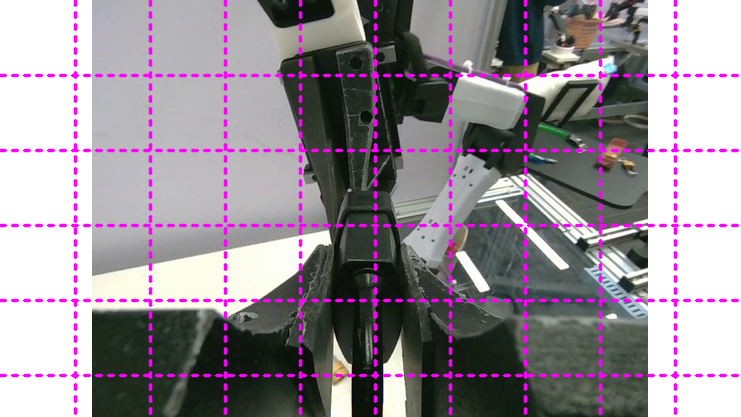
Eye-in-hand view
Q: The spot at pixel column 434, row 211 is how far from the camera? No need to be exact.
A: Its depth is about 22 in.
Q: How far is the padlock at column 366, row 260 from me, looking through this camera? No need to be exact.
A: Maybe 4 in.
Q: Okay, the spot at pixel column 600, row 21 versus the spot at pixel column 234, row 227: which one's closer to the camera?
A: It's the spot at pixel column 234, row 227.
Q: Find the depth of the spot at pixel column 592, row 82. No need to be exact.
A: It's about 62 in away.
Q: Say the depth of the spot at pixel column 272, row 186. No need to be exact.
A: 30 in, roughly.
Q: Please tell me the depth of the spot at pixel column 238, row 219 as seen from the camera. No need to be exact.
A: I'd estimate 31 in.
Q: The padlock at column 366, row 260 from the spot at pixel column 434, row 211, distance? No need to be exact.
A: Just about 18 in.
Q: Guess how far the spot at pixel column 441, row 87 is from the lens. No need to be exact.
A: It's about 13 in away.
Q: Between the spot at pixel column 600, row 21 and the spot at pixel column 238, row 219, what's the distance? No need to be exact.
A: It's about 104 in.
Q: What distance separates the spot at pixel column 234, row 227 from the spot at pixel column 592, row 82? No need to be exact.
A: The distance is about 67 in.
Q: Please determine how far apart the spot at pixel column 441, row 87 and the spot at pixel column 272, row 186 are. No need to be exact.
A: They're about 21 in apart.
